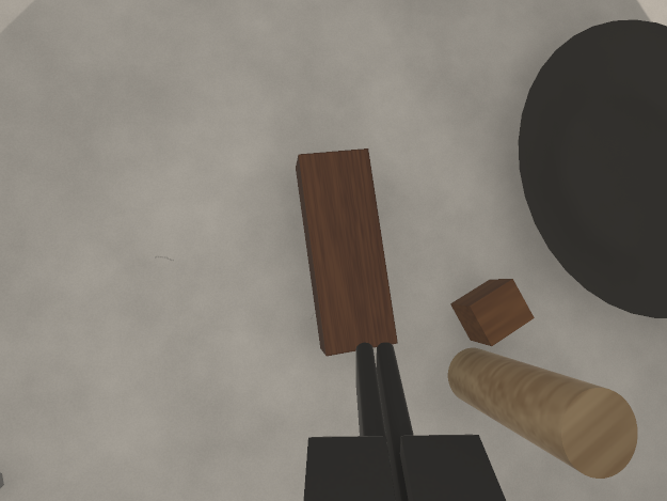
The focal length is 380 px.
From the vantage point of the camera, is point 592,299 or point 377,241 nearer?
point 377,241

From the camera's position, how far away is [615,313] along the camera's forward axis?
23.9 cm

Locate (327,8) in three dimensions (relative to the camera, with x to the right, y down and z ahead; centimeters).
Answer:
(-0.4, -14.5, 22.5)

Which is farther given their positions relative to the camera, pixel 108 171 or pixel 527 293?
pixel 527 293

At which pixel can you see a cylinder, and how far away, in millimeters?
(550, 410), 140 millimeters

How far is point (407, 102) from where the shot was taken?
8.98 inches

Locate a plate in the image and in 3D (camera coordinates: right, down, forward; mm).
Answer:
(607, 162), at (177, -57, 243)

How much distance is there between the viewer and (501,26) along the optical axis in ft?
0.799

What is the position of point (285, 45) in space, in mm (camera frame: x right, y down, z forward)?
(-28, -119, 219)

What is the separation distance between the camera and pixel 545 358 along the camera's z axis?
0.749 feet

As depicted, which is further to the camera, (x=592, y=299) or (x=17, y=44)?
(x=592, y=299)

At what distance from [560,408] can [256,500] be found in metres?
0.154

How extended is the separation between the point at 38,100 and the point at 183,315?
0.437 feet

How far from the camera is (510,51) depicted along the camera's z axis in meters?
0.243

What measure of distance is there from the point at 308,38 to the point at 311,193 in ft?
0.333

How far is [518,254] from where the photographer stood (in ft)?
0.759

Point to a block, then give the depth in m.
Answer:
(345, 250), 0.189 m

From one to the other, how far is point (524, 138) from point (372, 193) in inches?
3.93

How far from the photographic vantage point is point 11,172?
0.189 metres

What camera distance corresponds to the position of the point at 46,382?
18.4 centimetres
